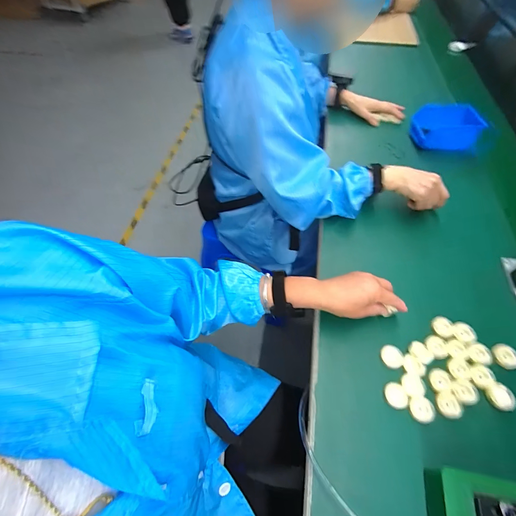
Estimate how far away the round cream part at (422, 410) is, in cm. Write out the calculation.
Endpoints: (422, 396), (422, 423)
Actual size ≈ 3.9 cm
Apparent size = 423 - 396 = 27 px
Focal length ≈ 290 px
Depth = focal length * actual size / apparent size = 290 * 3.9 / 27 = 41.9 cm
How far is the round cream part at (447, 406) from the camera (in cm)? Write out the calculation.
Endpoints: (439, 392), (457, 418)
Actual size ≈ 4.5 cm
Apparent size = sqrt((457 - 439)^2 + (418 - 392)^2) = 32 px
Depth = focal length * actual size / apparent size = 290 * 4.5 / 32 = 40.8 cm
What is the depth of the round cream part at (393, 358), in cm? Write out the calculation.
Endpoints: (392, 345), (392, 369)
Actual size ≈ 3.7 cm
Apparent size = 369 - 345 = 24 px
Depth = focal length * actual size / apparent size = 290 * 3.7 / 24 = 44.7 cm
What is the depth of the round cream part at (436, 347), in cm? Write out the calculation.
Endpoints: (430, 335), (444, 359)
Actual size ≈ 4.3 cm
Apparent size = sqrt((444 - 430)^2 + (359 - 335)^2) = 28 px
Depth = focal length * actual size / apparent size = 290 * 4.3 / 28 = 44.5 cm
